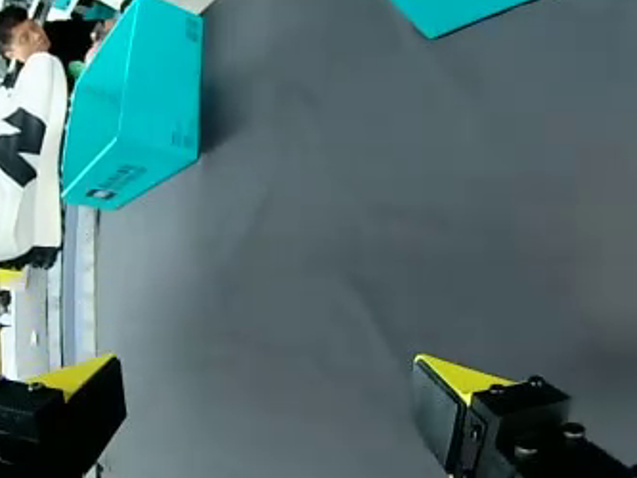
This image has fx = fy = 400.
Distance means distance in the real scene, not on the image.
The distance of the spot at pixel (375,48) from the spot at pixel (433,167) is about 15.2cm.
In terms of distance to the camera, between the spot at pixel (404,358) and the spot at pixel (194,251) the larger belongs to the spot at pixel (194,251).
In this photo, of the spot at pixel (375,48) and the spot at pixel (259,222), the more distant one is the spot at pixel (259,222).
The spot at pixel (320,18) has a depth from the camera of 45.2cm.
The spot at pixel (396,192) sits 36.6cm from the camera.
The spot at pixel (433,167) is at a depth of 34.3cm.
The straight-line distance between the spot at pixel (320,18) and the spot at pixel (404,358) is 40.4cm.
